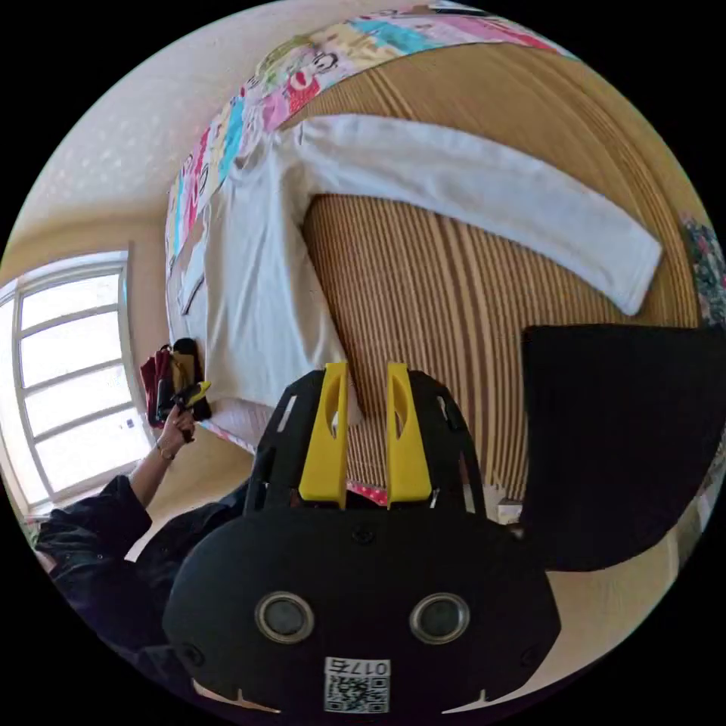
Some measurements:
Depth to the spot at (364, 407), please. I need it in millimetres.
308 mm

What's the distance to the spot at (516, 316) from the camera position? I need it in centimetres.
18.9 cm

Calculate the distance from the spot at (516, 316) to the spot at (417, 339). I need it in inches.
4.7 in

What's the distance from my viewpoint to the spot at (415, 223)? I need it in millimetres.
225 mm

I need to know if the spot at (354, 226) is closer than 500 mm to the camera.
Yes

